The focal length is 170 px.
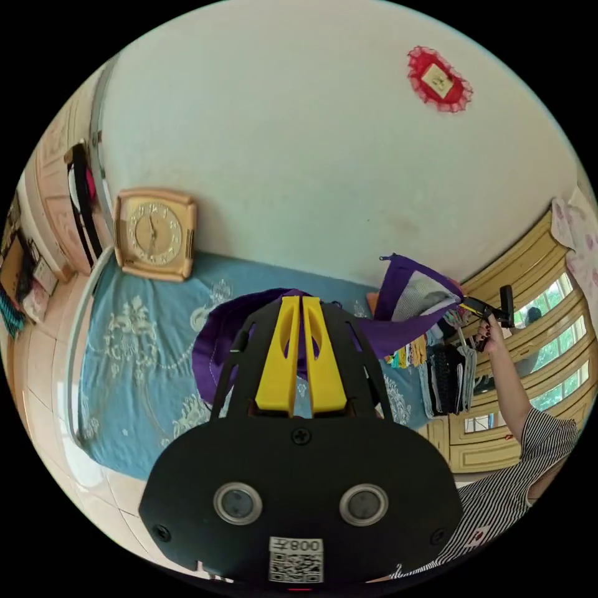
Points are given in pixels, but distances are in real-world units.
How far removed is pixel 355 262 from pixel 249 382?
0.845 meters

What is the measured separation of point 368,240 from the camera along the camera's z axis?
2.287ft

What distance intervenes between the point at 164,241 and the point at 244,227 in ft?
0.991

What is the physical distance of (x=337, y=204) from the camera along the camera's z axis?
0.539m

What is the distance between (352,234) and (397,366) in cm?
63.8

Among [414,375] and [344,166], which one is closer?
[344,166]

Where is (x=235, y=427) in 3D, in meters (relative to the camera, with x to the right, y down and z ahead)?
(-0.022, 0.042, 0.048)

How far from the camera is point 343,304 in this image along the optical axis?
86.0 cm

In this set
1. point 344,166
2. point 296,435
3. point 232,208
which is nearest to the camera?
point 296,435

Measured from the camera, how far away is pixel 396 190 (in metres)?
0.482

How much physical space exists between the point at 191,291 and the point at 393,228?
0.852 m

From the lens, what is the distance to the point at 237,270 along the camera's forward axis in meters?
0.700

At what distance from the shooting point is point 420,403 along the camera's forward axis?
763mm

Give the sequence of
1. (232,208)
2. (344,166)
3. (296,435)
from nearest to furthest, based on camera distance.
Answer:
(296,435)
(344,166)
(232,208)

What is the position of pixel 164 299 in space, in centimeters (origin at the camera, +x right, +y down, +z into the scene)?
(-49.9, -1.3, 52.5)

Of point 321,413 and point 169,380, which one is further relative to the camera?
point 169,380

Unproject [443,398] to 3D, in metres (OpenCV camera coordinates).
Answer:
(0.787, 0.528, 0.683)

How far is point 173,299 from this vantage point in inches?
21.24

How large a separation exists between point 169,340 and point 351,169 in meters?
0.799

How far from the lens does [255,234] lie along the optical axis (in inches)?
24.73

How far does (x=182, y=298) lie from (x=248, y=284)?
270 millimetres

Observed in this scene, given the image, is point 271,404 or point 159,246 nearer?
point 271,404

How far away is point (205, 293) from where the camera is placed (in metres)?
0.604
